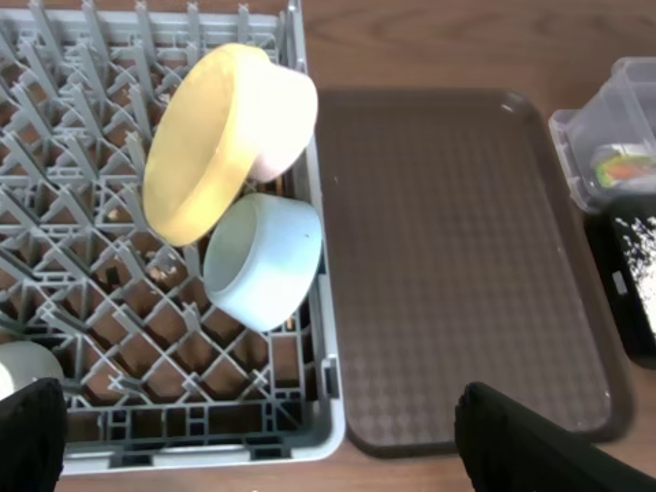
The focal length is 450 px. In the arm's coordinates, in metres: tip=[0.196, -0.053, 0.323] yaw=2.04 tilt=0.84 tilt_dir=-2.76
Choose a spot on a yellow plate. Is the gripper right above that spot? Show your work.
Yellow plate: at (202, 149)
Where the gripper would land: (226, 418)
Gap right in the picture: about -0.028 m
Gap up in the picture: about 0.192 m
Picture right, in the arm's axes = (cos(yaw), sin(yaw)) = (cos(2.04), sin(2.04)) = (-0.452, 0.892)
Picture up, in the arm's axes = (-sin(yaw), cos(yaw)) = (-0.892, -0.452)
Move = gap right * picture right + gap up * picture up = -0.028 * (-0.452, 0.892) + 0.192 * (-0.892, -0.452) = (-0.159, -0.112) m
Goal = tip + move = (0.196, -0.053) + (-0.159, -0.112) = (0.037, -0.165) m
Length of the move = sqrt((-0.159)^2 + (-0.112)^2) = 0.194 m
Lined up (within 0.02 m)? 0.194 >= 0.02, so no
